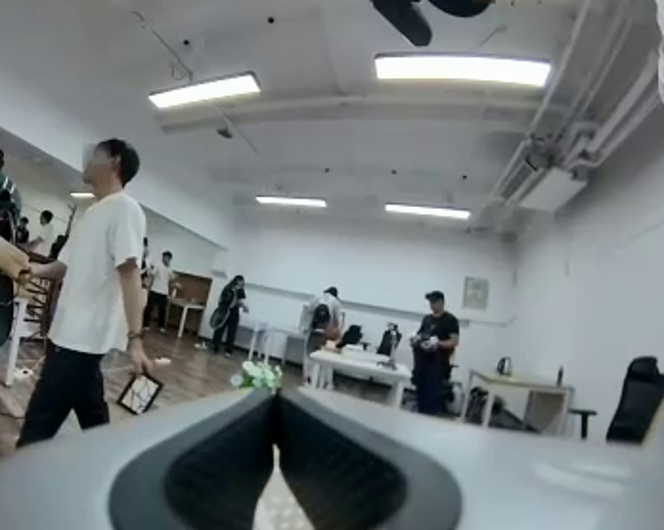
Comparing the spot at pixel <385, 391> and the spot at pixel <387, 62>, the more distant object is the spot at pixel <385, 391>.
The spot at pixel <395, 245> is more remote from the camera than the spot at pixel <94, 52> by 3.08 meters.
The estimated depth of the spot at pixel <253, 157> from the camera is 4.28 meters.
